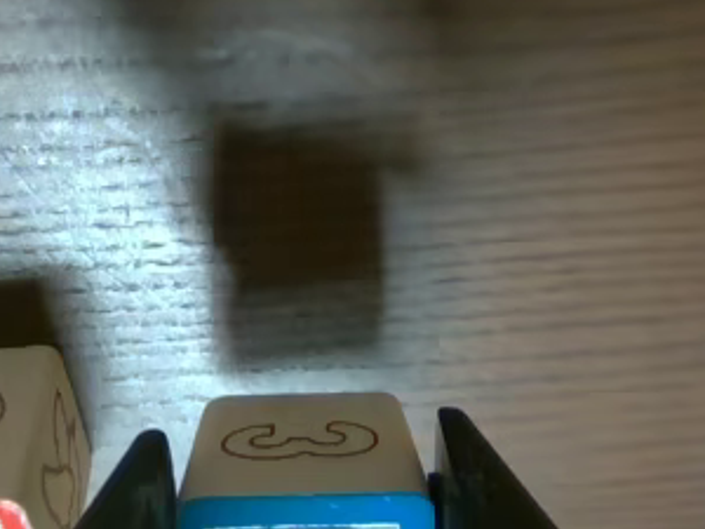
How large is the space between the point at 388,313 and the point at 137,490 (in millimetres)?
58

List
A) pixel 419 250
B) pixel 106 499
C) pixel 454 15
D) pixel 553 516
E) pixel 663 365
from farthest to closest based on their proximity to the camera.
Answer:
pixel 553 516
pixel 663 365
pixel 419 250
pixel 454 15
pixel 106 499

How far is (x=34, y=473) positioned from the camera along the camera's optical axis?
0.10m

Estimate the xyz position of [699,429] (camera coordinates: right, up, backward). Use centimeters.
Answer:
(6.6, -3.1, -15.5)

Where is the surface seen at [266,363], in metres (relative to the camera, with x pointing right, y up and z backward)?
(-0.015, -0.017, -0.130)

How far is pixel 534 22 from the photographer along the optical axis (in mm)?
101

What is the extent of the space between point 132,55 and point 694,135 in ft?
0.27

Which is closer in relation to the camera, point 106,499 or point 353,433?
point 106,499

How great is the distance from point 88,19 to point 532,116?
0.204 ft

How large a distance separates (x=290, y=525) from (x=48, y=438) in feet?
0.16

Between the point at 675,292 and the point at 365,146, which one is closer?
the point at 365,146

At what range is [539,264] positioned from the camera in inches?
4.94

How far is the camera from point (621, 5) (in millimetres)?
102

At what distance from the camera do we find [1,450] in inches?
4.12

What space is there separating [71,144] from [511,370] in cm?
8.4

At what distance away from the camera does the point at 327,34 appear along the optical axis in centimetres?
9.8

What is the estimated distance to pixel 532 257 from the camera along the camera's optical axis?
0.409 feet

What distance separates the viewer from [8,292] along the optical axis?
0.11m

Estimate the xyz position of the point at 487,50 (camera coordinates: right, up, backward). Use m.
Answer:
(0.018, 0.029, -0.103)

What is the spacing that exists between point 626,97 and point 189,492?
0.259 feet

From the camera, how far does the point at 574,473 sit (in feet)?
0.52

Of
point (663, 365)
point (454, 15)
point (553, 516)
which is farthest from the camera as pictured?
point (553, 516)

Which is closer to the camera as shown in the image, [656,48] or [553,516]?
[656,48]
